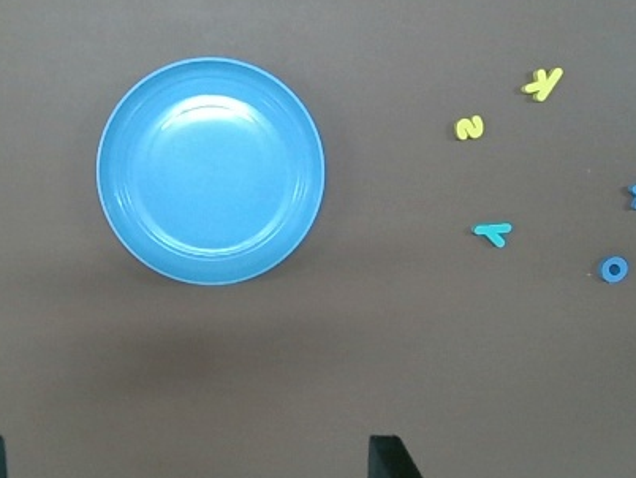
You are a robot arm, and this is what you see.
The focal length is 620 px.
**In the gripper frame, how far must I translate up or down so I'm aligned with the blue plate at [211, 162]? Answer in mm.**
77 millimeters up

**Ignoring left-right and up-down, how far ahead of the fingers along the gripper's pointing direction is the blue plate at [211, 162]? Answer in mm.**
about 393 millimeters

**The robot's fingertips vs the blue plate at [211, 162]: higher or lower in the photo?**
lower

